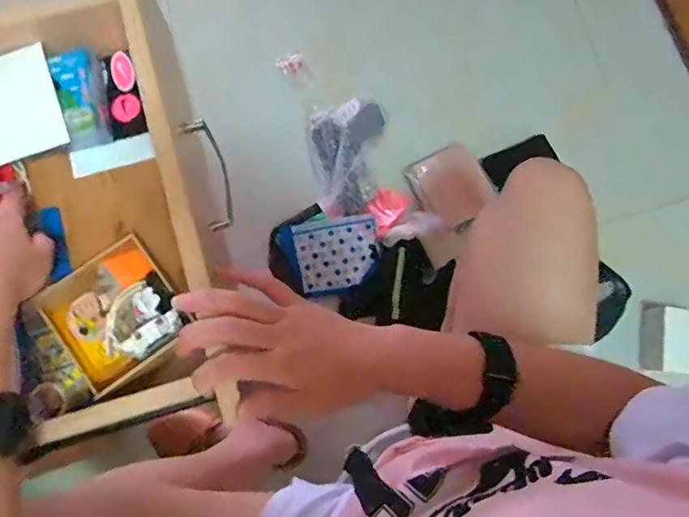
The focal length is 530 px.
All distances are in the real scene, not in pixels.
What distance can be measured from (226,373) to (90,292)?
0.178 metres

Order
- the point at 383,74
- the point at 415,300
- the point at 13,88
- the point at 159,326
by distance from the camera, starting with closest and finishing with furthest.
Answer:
1. the point at 159,326
2. the point at 13,88
3. the point at 415,300
4. the point at 383,74

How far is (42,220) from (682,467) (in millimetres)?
531

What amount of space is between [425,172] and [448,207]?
0.238 ft

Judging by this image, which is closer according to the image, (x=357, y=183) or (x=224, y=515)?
(x=224, y=515)

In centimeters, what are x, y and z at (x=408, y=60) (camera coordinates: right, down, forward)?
(15.2, -47.5, 126.9)

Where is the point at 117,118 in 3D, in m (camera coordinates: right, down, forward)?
(-0.221, -0.136, 0.516)

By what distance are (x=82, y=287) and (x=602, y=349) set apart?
800 mm

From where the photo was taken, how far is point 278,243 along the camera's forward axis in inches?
36.44

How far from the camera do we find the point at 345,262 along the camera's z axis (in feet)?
2.962

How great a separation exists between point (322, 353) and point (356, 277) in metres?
0.515

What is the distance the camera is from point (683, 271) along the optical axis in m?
0.910

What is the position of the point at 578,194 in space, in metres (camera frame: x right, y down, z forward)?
(0.276, -0.075, 0.626)

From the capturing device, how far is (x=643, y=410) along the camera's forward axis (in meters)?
0.384

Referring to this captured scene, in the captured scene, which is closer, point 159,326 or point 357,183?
point 159,326

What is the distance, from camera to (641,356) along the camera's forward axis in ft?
2.856

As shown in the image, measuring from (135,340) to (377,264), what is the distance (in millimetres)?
522

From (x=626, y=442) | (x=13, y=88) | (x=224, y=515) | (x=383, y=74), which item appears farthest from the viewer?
(x=383, y=74)

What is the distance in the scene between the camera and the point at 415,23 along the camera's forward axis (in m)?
1.200

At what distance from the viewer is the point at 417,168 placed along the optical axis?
3.092 feet

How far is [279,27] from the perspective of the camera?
1399 millimetres

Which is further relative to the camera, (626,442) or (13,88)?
(13,88)

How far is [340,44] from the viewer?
138.5 cm
